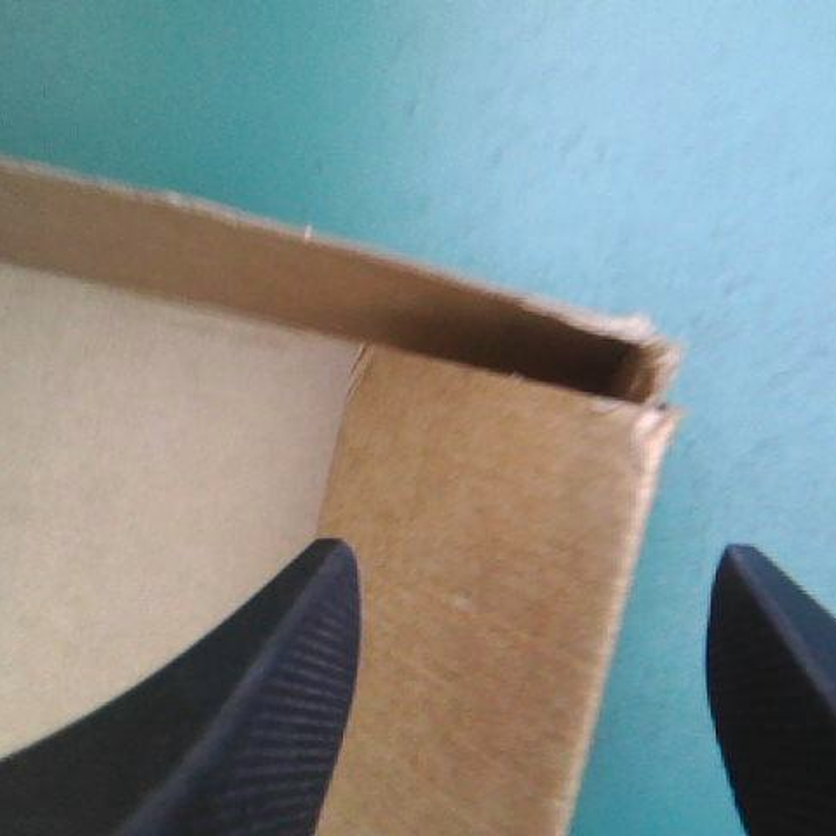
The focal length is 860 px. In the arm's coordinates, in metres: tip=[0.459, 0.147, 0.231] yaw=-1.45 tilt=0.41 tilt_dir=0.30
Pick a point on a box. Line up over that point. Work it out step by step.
Box: pixel (211, 387)
Going straight down, the gripper lands at: (549, 553)
Error right in the image ≈ -0.110 m
Error up in the image ≈ 0.033 m
Image right, in the arm's axes = (cos(yaw), sin(yaw)) = (cos(-1.45), sin(-1.45)) = (0.121, -0.993)
Image up, in the arm's axes = (-sin(yaw), cos(yaw)) = (0.993, 0.121)
Move = error right * image right + error up * image up = -0.110 * (0.121, -0.993) + 0.033 * (0.993, 0.121) = (0.019, 0.113) m
Target = tip + move = (0.459, 0.147) + (0.019, 0.113) = (0.478, 0.260) m
Distance to move = sqrt(0.019^2 + 0.113^2) = 0.115 m
Lined up before the move (within 0.02 m)? 0.115 >= 0.02, so no
